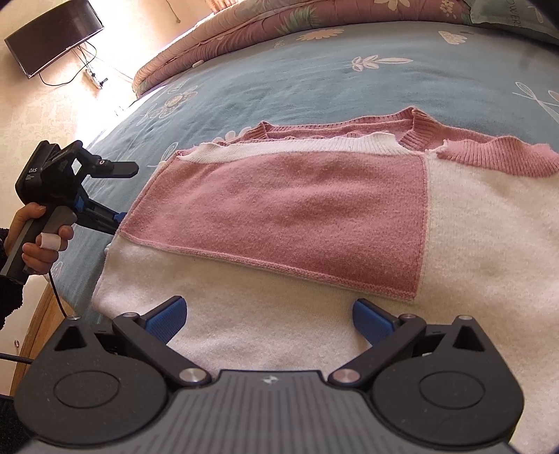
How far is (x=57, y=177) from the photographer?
0.208 m

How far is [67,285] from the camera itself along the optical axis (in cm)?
32.8

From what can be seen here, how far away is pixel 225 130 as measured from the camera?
0.377 metres

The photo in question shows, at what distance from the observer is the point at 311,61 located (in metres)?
0.440

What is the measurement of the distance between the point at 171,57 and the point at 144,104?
1.333 feet

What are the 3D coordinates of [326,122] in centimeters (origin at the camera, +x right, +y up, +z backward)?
(6.8, 14.3, -28.8)

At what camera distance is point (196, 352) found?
0.546 feet

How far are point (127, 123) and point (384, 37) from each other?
85.3 cm

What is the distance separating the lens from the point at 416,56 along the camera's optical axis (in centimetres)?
32.3

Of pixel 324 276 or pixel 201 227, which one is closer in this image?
pixel 324 276

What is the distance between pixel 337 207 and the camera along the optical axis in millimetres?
175

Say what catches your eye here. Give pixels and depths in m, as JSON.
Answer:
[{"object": "pink-and-white sweater", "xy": [279, 210], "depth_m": 0.193}, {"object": "rolled quilt", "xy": [244, 24], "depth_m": 0.760}]

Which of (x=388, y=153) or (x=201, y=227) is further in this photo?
(x=201, y=227)

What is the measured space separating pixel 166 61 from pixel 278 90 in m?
1.067

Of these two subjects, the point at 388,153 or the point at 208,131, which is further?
the point at 208,131

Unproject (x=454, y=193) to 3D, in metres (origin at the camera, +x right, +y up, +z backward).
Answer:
(0.127, 0.032, -0.144)

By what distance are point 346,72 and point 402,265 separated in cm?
37.7

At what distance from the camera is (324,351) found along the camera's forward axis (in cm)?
13.7
